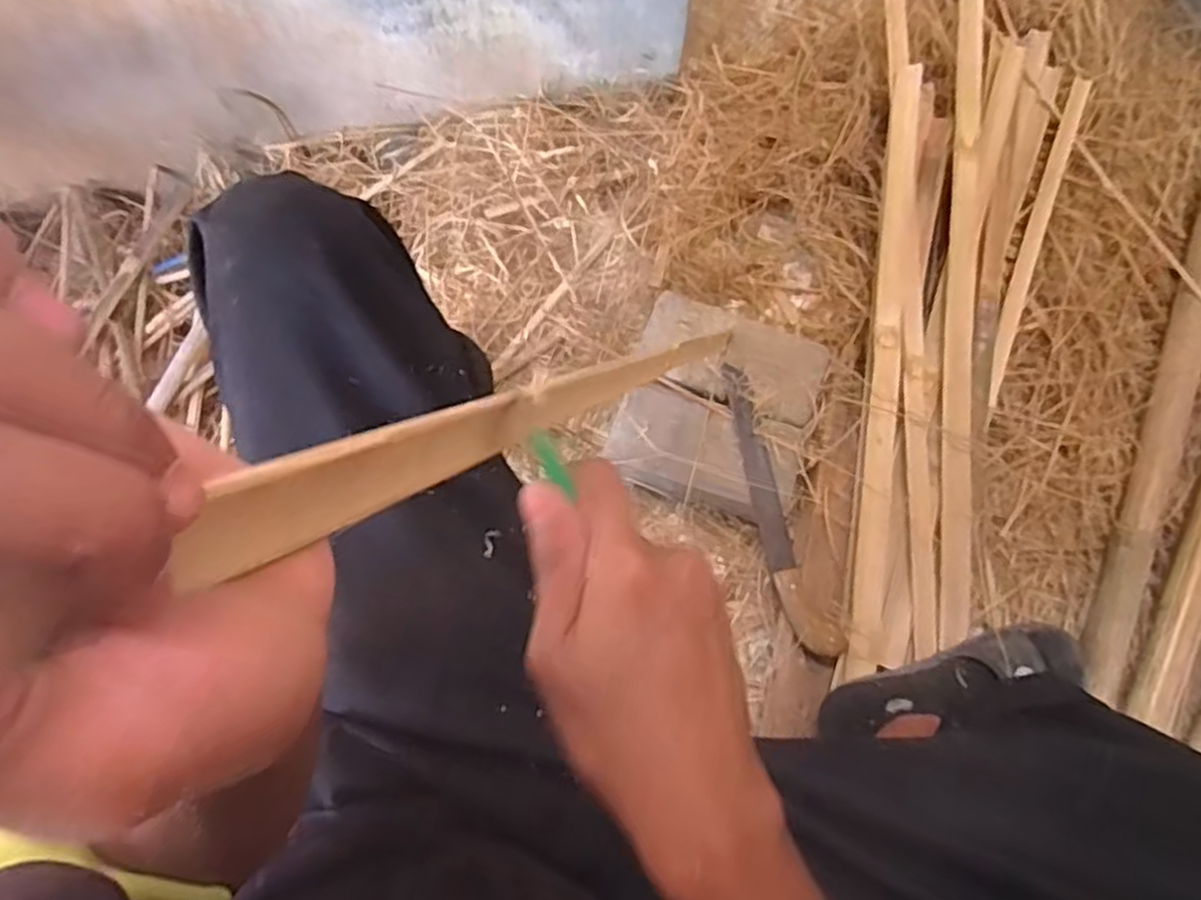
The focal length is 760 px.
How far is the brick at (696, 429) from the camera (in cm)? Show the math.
Endpoints: (617, 409), (799, 470)
Real span ≈ 21.2 cm
Apparent span = √((799 − 617)² + (470 − 409)²) = 192 px
Distance from the camera = focal length × real span / apparent span = 760 × 21.2 / 192 = 83.9 cm
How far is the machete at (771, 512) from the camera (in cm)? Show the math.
Endpoints: (722, 365), (833, 661)
Real span ≈ 33.6 cm
Apparent span = √((833 − 722)² + (661 − 365)²) = 316 px
Distance from the camera = focal length × real span / apparent span = 760 × 33.6 / 316 = 80.8 cm
